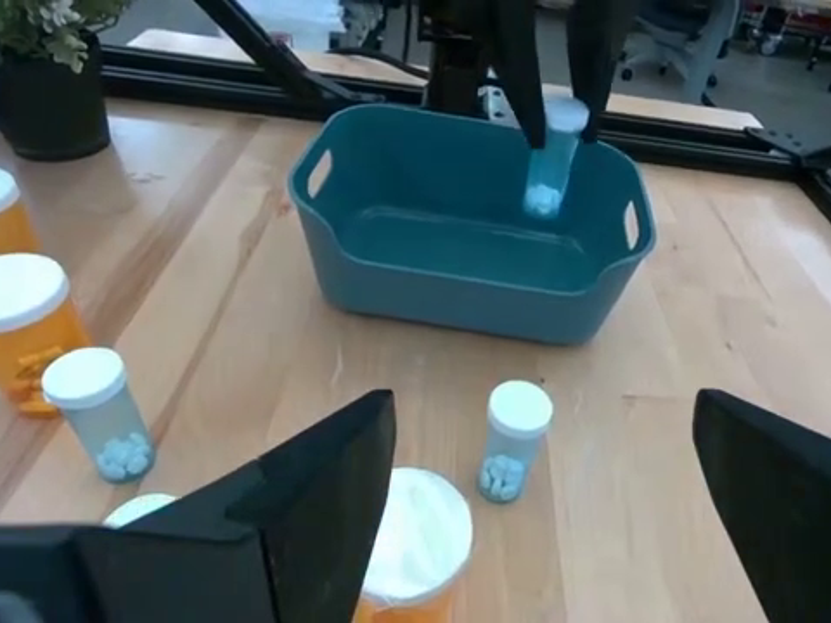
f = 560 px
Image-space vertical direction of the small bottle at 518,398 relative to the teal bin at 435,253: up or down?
down
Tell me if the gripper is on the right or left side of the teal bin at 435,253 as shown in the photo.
right
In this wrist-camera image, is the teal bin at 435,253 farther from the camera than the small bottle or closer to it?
farther
